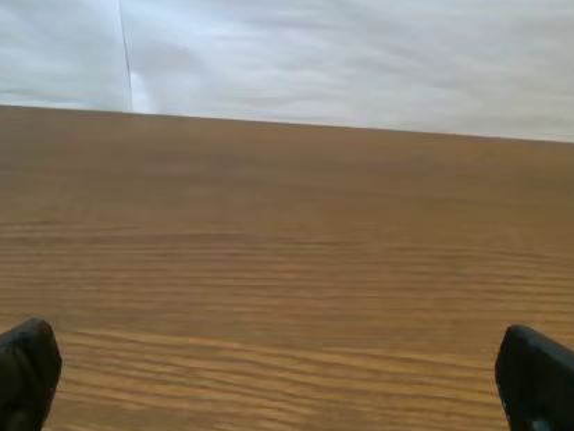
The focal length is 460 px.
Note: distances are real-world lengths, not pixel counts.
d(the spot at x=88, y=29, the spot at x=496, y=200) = 21.0 inches
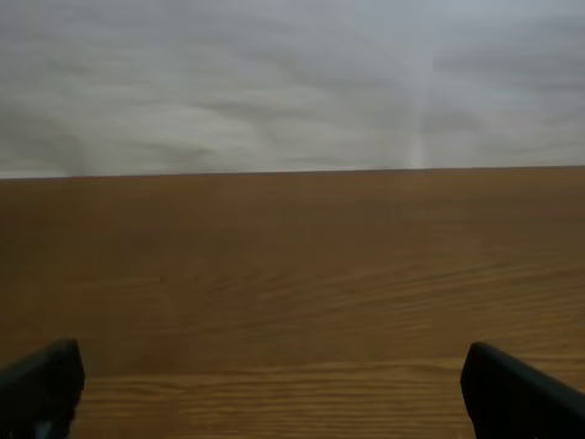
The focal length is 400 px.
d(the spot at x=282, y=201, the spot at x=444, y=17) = 13.3 inches
